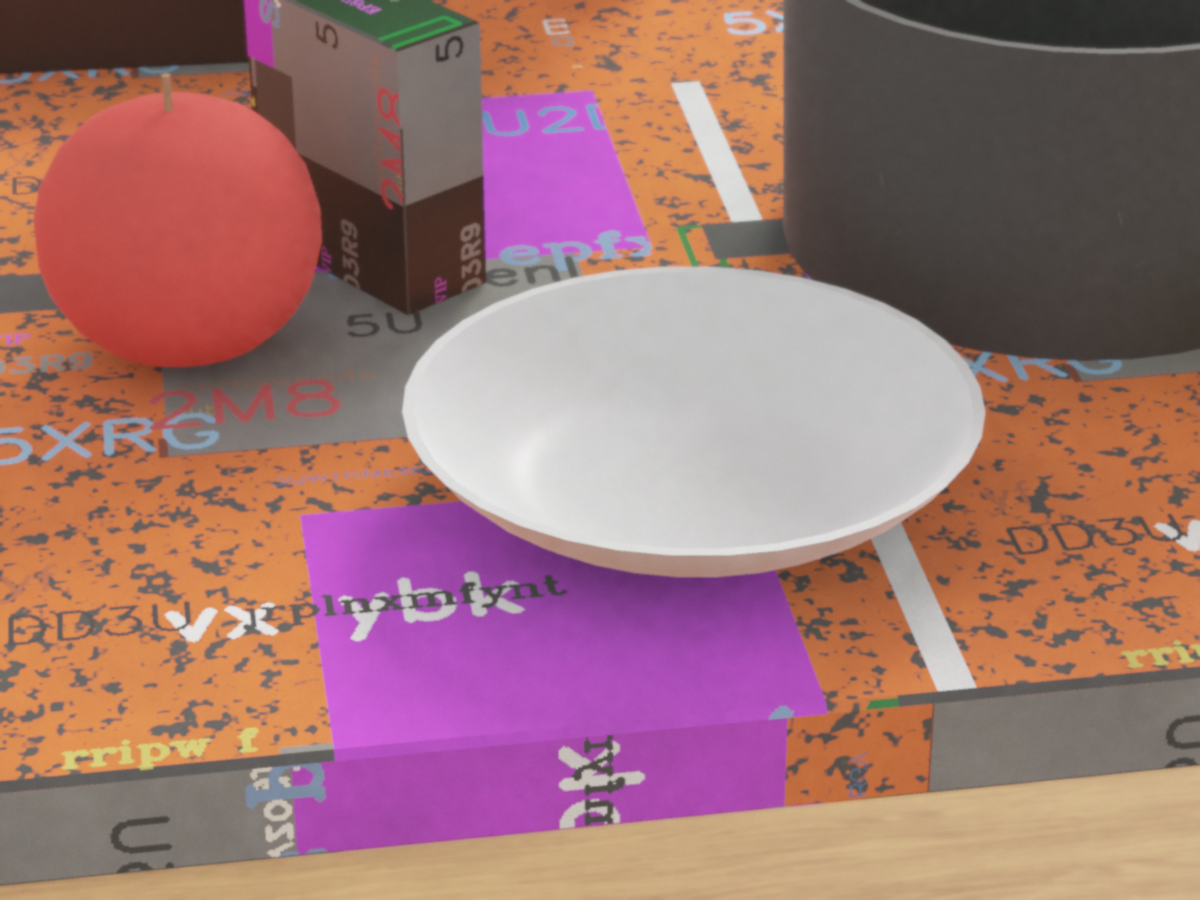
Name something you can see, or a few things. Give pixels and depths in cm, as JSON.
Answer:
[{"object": "box", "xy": [381, 137], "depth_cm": 88.1}]

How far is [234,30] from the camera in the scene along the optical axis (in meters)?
1.054

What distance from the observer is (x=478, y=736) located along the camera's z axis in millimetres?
726

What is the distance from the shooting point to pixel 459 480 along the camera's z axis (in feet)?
2.587

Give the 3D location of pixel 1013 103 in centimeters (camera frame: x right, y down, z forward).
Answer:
(11.2, -9.4, 84.2)

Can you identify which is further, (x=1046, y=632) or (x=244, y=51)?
(x=244, y=51)

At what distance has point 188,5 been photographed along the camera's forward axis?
1.048 meters

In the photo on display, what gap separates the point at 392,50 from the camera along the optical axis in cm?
86.3

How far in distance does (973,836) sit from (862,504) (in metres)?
1.153

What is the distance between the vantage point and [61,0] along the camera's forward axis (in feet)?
3.419

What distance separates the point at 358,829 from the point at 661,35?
1.405 ft

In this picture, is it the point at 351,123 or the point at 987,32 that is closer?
the point at 351,123

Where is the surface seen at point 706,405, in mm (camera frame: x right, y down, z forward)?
(29, -12, 851)

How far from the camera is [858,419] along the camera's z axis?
2.742 feet

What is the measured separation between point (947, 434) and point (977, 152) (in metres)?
0.092

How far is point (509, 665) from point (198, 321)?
6.07 inches

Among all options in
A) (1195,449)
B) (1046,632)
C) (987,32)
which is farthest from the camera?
(987,32)

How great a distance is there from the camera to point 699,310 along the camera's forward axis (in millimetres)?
866
